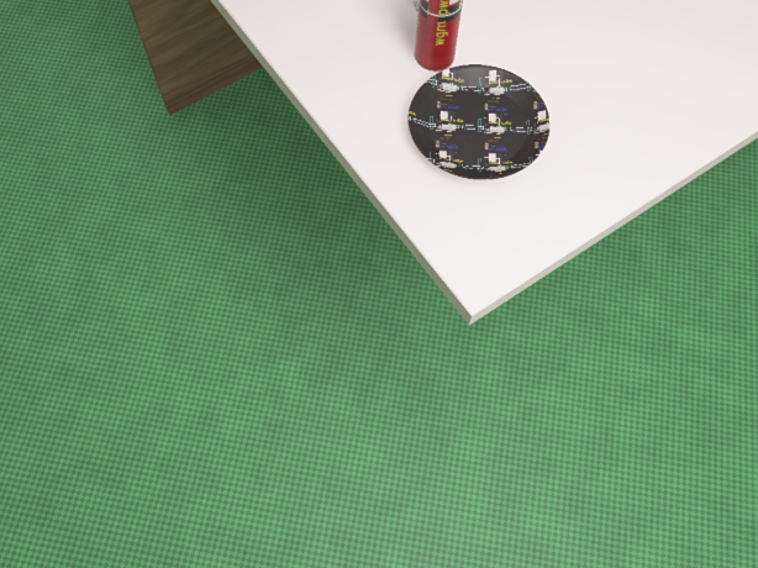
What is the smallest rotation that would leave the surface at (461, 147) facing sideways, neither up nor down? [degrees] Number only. 90
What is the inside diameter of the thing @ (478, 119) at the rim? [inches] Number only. 7
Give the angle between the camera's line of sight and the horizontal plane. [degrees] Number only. 64
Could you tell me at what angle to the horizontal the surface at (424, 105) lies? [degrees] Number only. 26
